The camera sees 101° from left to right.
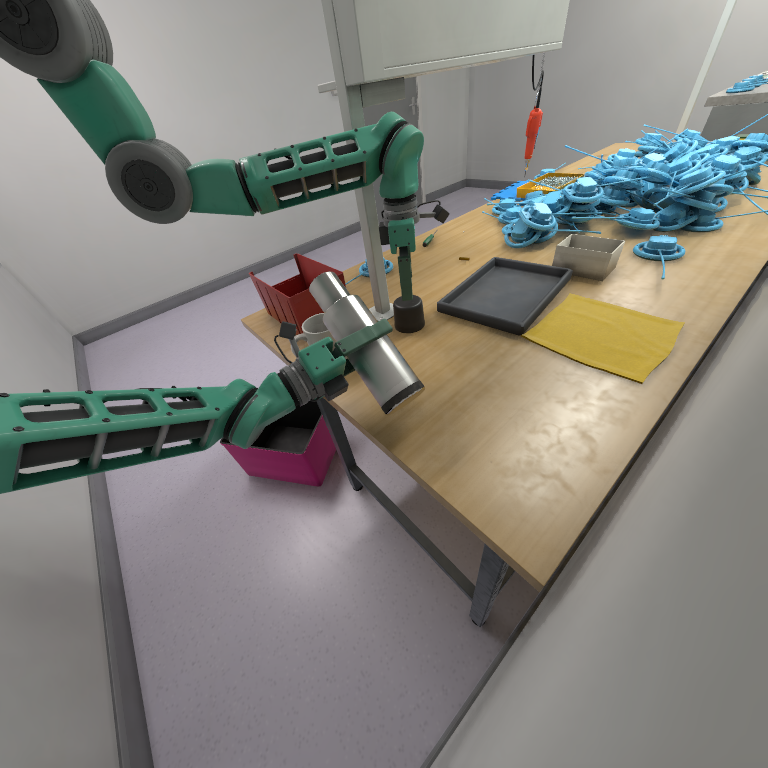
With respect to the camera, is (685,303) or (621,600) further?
(685,303)

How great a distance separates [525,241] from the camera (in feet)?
3.23

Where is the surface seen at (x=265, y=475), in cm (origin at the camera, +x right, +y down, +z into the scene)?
(-51.8, 40.0, 136.9)

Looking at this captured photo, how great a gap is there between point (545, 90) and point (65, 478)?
483.4cm

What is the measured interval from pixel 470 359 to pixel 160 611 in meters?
1.31

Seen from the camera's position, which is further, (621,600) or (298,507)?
(298,507)

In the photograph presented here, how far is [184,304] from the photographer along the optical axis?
2887 millimetres

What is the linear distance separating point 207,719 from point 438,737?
62.3 centimetres

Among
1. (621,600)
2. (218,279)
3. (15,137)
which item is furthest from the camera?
(218,279)

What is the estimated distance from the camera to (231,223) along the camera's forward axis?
2.86 metres

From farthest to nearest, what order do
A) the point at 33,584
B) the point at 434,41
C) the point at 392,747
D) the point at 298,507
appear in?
the point at 298,507 > the point at 33,584 > the point at 392,747 > the point at 434,41

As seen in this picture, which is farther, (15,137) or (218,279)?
(218,279)

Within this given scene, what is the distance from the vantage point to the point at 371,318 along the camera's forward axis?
502 millimetres

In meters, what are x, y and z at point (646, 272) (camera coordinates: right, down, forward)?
(0.666, -0.283, 0.795)

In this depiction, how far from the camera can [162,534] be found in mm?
1266

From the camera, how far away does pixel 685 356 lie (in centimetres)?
57.0

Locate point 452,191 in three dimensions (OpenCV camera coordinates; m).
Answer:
(0.966, -2.716, 4.419)

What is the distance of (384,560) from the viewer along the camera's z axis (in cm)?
108.3

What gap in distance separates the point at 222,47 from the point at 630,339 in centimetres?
338.7

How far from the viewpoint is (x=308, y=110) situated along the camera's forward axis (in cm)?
285.3

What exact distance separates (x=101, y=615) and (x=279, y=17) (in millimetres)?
3874

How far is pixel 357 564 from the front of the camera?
1.08 m

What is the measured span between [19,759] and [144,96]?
10.782ft
